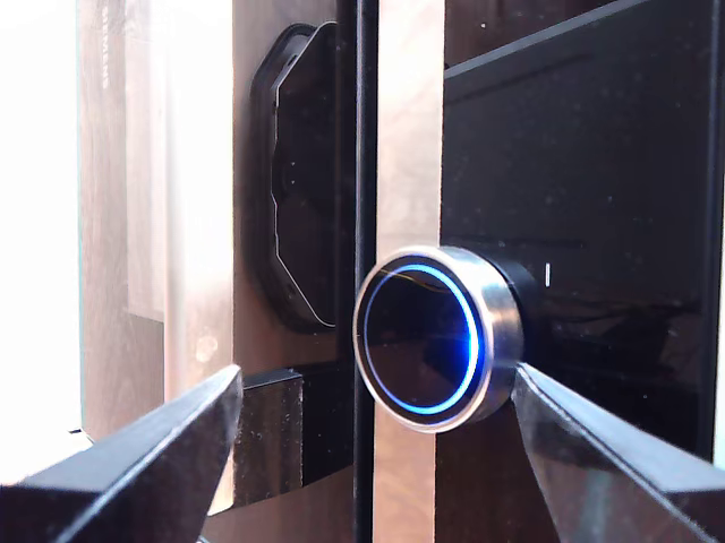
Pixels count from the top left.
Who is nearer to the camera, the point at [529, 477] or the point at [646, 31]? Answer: The point at [646, 31] is closest.
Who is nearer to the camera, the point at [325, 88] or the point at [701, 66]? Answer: The point at [701, 66] is closest.
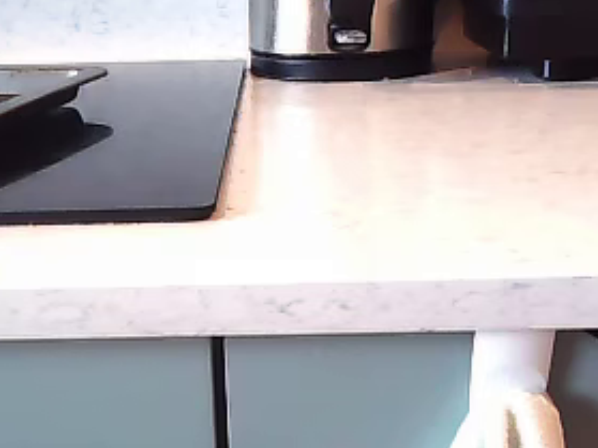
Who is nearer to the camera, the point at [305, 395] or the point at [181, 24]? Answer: The point at [305, 395] is closest.
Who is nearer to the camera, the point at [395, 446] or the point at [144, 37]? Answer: The point at [395, 446] is closest.
